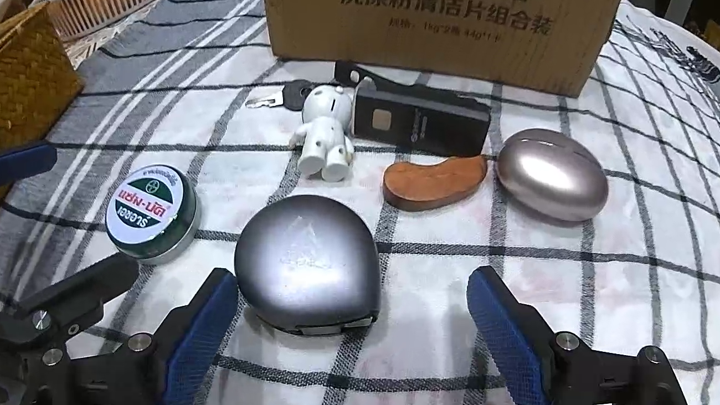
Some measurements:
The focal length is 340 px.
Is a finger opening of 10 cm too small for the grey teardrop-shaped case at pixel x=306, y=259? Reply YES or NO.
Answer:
NO
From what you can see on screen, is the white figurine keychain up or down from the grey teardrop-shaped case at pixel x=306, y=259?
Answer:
up
